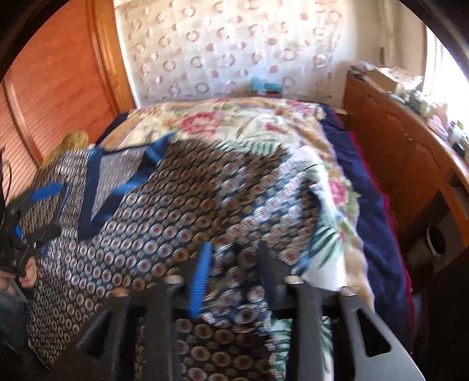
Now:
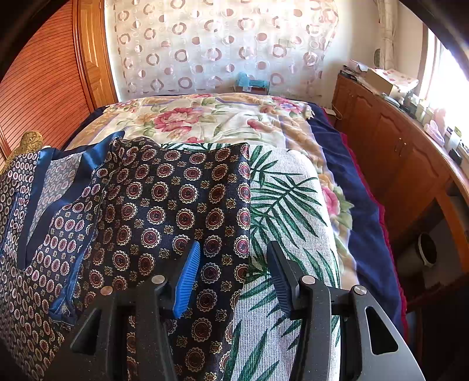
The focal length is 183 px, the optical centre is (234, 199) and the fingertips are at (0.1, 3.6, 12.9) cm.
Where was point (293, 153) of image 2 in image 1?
[303, 149]
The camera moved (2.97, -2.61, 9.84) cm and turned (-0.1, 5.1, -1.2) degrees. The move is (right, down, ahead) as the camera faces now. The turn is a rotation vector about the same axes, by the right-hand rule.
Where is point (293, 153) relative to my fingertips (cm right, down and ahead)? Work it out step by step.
Same point in image 1: (303, 149)
Lens distortion: small
Without the rotation = (303, 149) rotated by (0.1, -5.1, 1.2) degrees = (286, 151)
Shift in x = 286 − 293 = -7 px, too small to triangulate
Depth ≈ 19.3 cm
Right of the camera ≈ 6.6 cm
Down from the camera ≈ -5.2 cm
From the fingertips = (right, down, depth) − fingertips = (6.6, -5.2, 19.3) − (0.1, 3.6, 12.9) = (6.5, -8.8, 6.4) cm
If I closed now, would that point be between the fingertips? no
